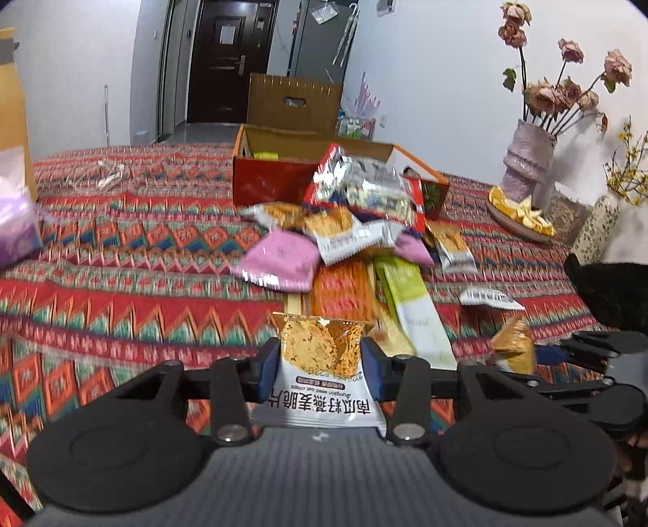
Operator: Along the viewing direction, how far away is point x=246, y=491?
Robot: ~41 mm.
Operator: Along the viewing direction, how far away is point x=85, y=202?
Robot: ~324 mm.
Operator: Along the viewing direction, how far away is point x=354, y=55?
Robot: ~2209 mm.
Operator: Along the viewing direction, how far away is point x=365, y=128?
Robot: ~1899 mm.
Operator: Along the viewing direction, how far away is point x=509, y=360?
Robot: ~187 mm.
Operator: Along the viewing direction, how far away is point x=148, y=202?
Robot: ~351 mm.
